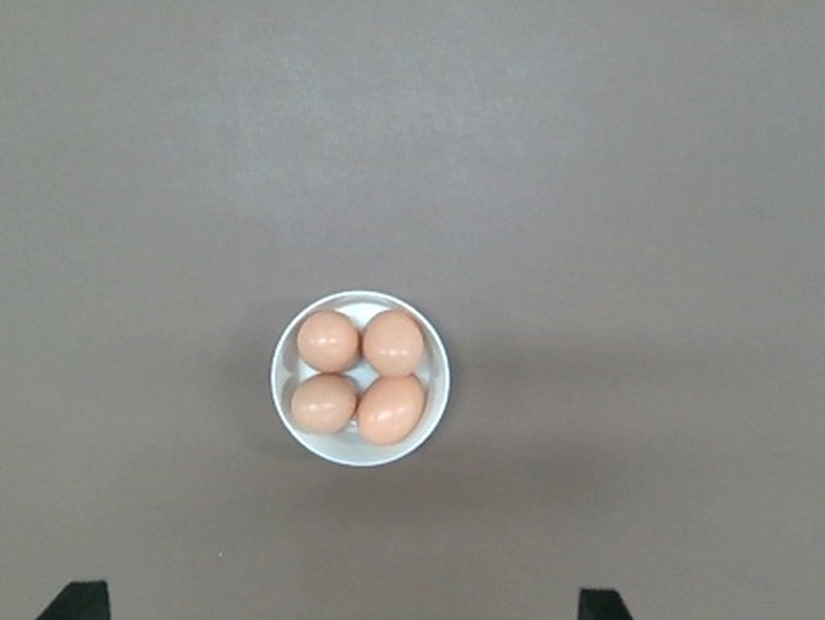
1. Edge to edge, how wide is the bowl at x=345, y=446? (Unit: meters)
0.120
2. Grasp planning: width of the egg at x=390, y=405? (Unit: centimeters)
4.3
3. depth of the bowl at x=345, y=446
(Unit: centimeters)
54.4
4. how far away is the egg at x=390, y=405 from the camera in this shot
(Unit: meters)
0.529
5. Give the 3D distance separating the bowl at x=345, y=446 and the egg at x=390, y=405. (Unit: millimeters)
46
